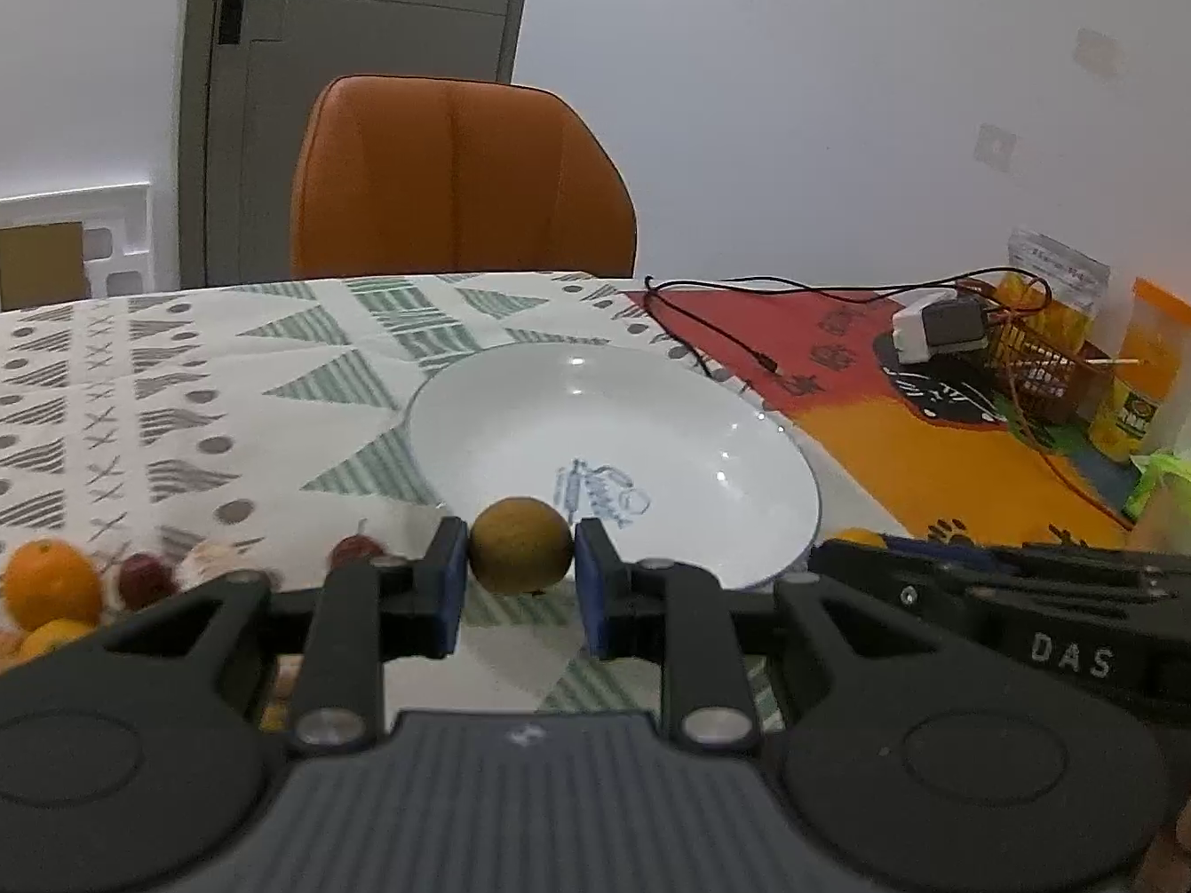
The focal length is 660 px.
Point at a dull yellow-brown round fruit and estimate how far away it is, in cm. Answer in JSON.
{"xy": [520, 551], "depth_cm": 14.0}
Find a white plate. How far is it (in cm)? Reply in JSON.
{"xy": [628, 439], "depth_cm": 37.6}
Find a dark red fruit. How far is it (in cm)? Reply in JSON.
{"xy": [144, 580], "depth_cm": 20.9}
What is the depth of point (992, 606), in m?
0.109
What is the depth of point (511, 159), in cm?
83.5
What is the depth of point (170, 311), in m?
0.439
